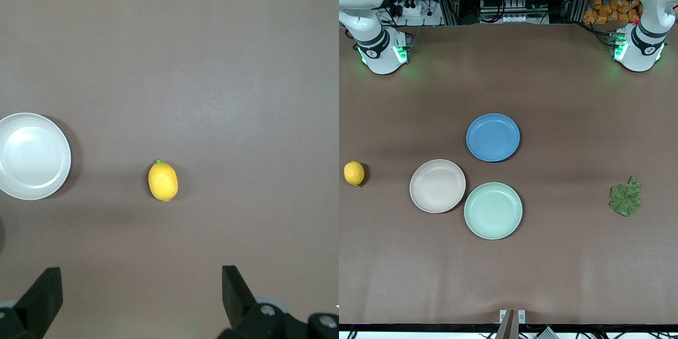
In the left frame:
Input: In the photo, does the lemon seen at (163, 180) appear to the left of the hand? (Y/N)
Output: N
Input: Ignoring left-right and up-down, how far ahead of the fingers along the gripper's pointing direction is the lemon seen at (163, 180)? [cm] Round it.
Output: 42 centimeters
